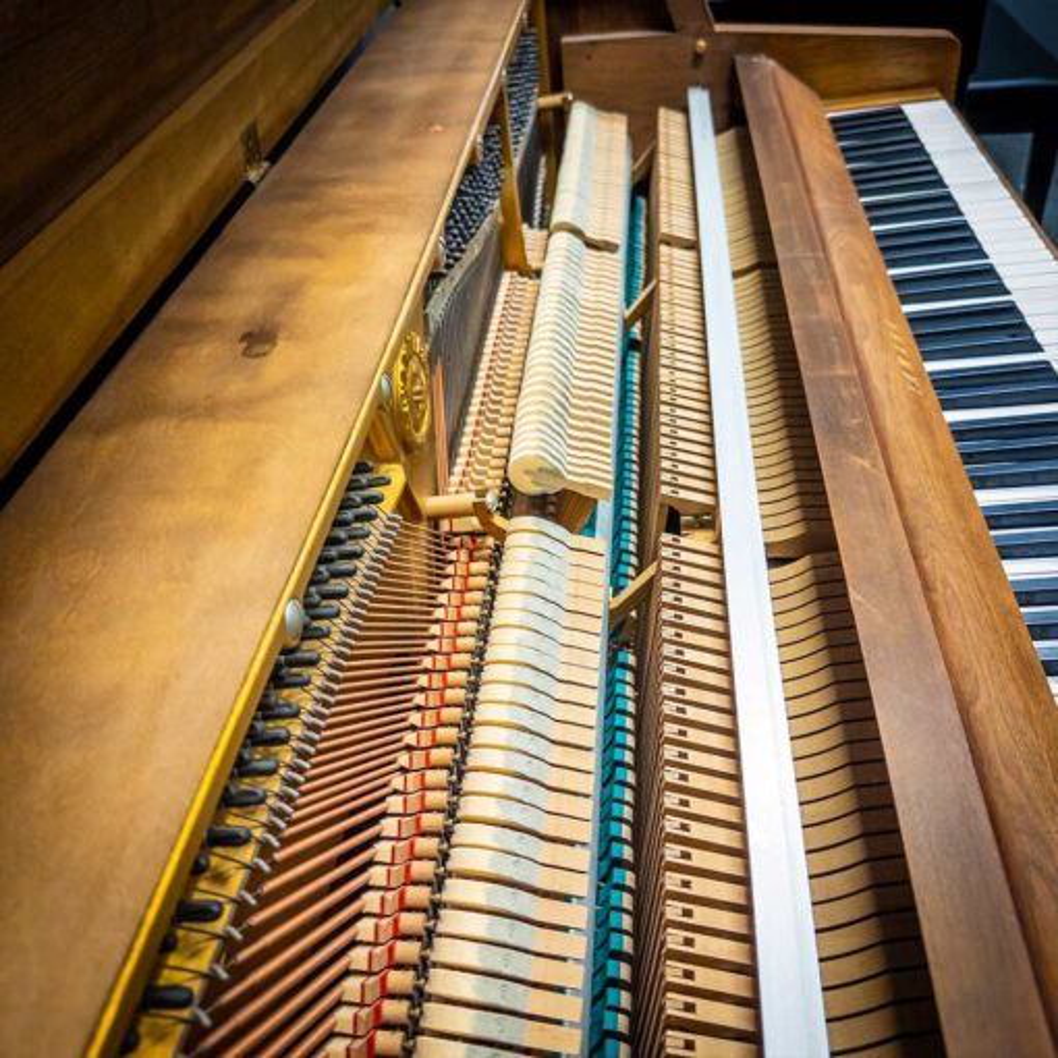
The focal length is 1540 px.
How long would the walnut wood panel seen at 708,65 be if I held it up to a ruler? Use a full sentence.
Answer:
The physical length of the walnut wood panel seen at 708,65 comes to roughly 0.401 m.
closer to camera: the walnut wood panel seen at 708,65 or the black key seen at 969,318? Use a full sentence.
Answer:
The walnut wood panel seen at 708,65 and the black key seen at 969,318 differ in depth, and the closer of them is the black key.
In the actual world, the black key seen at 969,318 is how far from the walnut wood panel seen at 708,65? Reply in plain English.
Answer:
Straight-line distance, the black key seen at 969,318 to the walnut wood panel seen at 708,65: 0.458 m.
